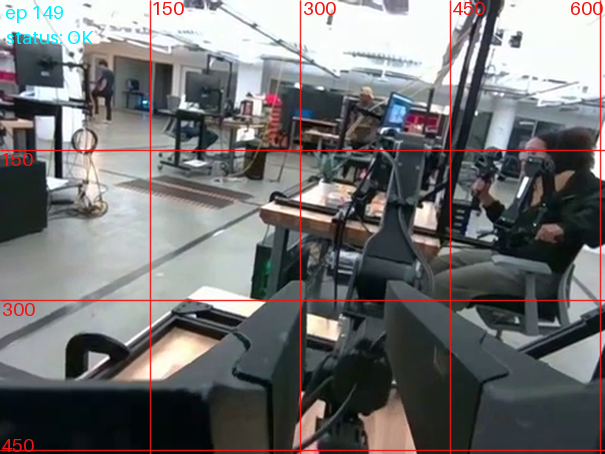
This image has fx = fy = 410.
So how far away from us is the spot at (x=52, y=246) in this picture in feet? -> 10.3
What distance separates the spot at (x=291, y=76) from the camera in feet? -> 17.6
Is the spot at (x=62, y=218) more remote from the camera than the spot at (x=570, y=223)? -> Yes.
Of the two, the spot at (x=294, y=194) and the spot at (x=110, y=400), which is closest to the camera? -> spot at (x=110, y=400)
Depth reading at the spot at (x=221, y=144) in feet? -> 19.8
